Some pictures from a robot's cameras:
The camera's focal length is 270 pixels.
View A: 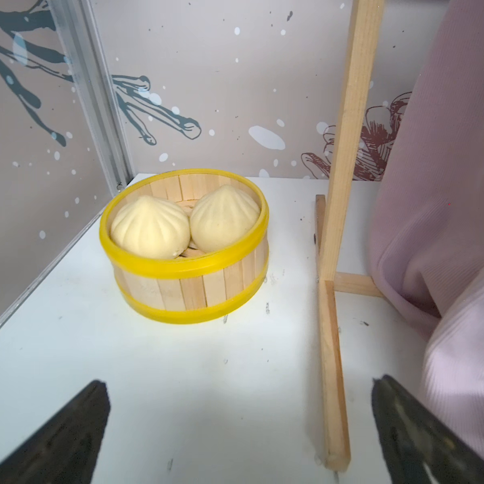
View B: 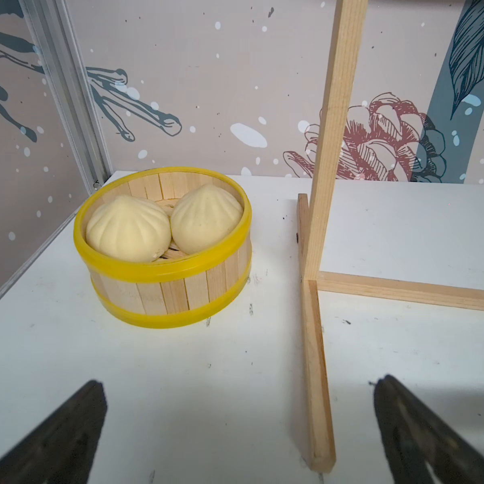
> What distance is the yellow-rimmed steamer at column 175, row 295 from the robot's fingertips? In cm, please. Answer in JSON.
{"result_cm": 13.0}
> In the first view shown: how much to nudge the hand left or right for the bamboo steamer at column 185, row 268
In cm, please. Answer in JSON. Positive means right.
{"right_cm": -3.9}
